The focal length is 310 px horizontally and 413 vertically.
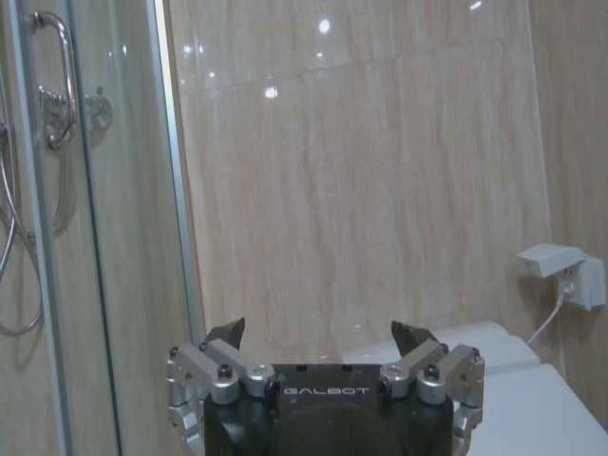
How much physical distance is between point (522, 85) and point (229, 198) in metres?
0.93

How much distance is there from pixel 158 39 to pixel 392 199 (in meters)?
0.75

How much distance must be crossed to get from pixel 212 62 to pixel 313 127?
335mm

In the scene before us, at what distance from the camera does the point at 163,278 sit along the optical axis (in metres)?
0.76

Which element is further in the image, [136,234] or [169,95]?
[169,95]

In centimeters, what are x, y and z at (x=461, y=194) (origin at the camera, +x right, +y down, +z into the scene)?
(47.6, -8.7, 92.8)

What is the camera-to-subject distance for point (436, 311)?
90.7cm

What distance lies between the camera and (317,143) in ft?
3.00

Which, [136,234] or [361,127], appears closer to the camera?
[136,234]

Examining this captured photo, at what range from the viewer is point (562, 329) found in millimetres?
892

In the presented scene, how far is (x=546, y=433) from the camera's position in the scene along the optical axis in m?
0.53

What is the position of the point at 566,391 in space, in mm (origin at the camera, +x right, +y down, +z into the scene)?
(475, 216, 548)

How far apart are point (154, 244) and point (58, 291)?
11.96 inches

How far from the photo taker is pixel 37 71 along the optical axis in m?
0.46

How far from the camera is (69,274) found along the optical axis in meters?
0.44

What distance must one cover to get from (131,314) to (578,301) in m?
1.09

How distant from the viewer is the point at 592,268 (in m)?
0.77

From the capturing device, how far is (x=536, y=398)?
545mm

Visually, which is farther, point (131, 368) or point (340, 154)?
point (340, 154)

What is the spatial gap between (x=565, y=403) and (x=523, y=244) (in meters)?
0.47

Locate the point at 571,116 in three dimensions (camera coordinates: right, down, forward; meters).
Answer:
(0.730, -0.238, 0.826)
